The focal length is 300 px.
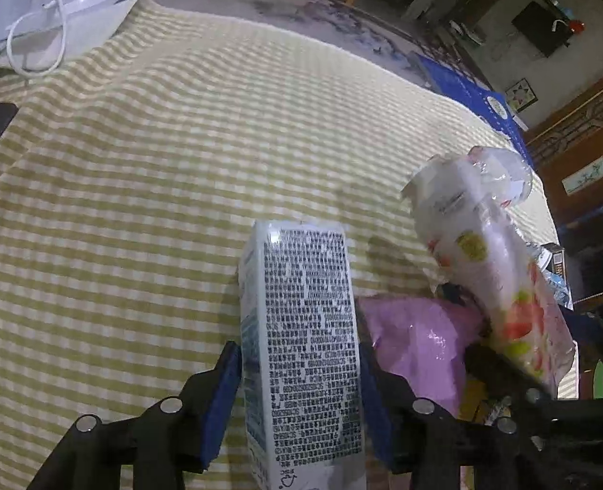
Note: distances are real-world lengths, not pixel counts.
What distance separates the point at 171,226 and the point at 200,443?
114 millimetres

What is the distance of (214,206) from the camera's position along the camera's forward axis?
0.16 meters

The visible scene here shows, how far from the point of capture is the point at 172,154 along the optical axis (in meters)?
0.16

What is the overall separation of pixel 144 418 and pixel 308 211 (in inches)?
5.68

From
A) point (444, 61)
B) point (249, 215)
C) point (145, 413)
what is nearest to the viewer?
point (145, 413)

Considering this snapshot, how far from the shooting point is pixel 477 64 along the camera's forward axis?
2161mm

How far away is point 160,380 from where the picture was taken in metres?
0.12

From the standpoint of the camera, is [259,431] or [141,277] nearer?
[259,431]

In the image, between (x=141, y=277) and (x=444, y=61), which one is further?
(x=444, y=61)

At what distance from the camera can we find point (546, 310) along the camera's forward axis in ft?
0.39

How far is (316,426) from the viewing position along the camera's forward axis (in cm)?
8.7

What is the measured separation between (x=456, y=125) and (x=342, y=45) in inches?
6.78

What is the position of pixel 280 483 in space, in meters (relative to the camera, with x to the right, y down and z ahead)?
(-0.007, 0.079, 0.075)

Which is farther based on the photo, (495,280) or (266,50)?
(266,50)

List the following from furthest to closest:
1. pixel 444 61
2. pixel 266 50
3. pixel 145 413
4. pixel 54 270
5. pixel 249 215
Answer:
pixel 444 61 → pixel 266 50 → pixel 249 215 → pixel 54 270 → pixel 145 413

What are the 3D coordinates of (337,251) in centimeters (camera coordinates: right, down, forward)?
(1.4, 0.2, 11.4)

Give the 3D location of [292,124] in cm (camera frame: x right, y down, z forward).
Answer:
(-0.7, -9.0, 20.6)

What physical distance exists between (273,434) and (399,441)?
0.138 ft

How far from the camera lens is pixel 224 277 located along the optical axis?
0.15 m

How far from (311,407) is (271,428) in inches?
0.62

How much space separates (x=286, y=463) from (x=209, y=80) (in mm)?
240

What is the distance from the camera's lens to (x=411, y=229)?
20.9 cm

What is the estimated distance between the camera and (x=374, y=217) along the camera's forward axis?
19.9 cm
